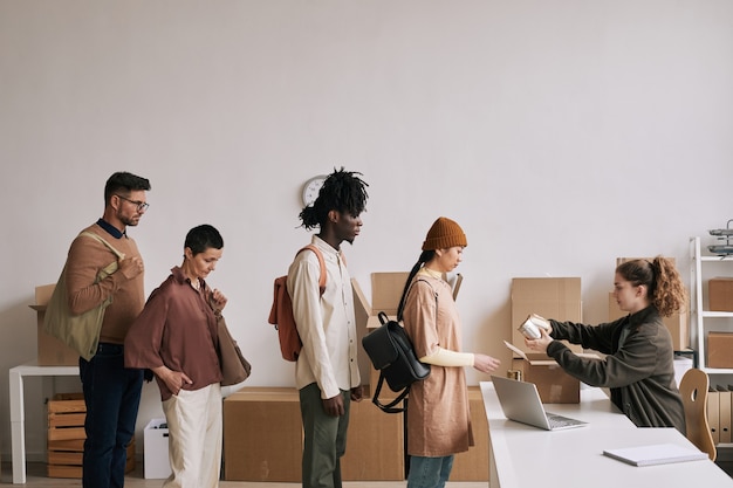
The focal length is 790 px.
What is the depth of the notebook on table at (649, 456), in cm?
241.2
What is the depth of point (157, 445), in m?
4.72
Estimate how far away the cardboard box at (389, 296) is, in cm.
483.2
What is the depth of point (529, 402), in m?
2.81
